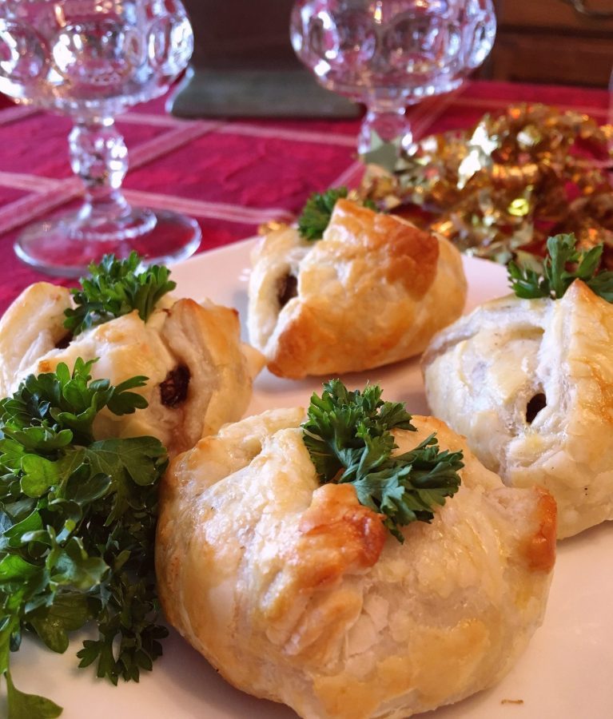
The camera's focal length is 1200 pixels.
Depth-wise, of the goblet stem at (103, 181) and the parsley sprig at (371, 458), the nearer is the parsley sprig.
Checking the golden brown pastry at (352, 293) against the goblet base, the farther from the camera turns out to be the goblet base.
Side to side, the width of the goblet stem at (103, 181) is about 0.017 metres.
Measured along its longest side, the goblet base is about 0.079 metres.
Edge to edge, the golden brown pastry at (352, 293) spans 0.073 metres.
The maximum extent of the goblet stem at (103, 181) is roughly 0.053 metres.
